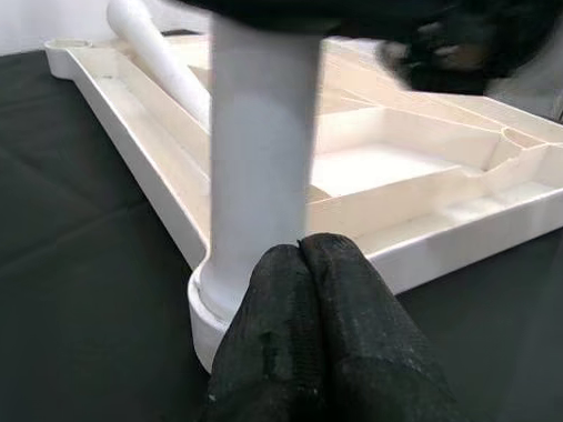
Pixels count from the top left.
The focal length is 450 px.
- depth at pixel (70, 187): 11.6 in.
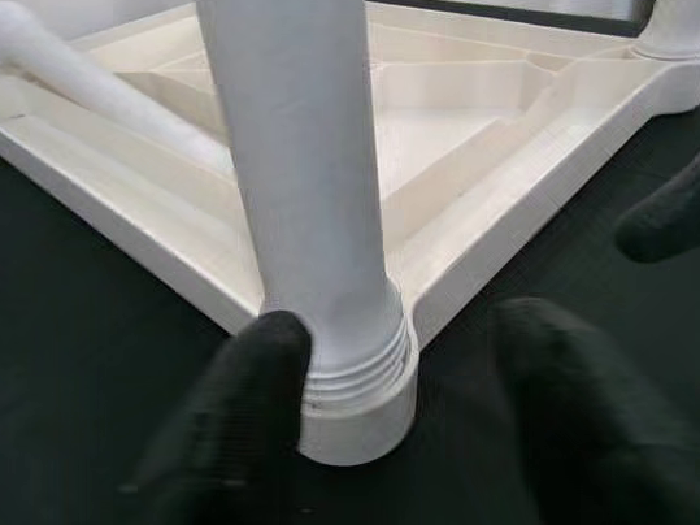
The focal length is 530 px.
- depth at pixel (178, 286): 8.9 in.
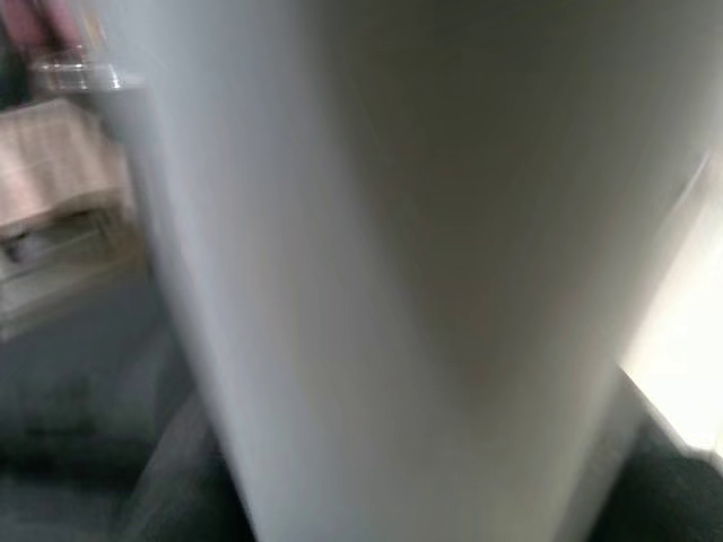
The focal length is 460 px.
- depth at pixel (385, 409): 2.0 in.
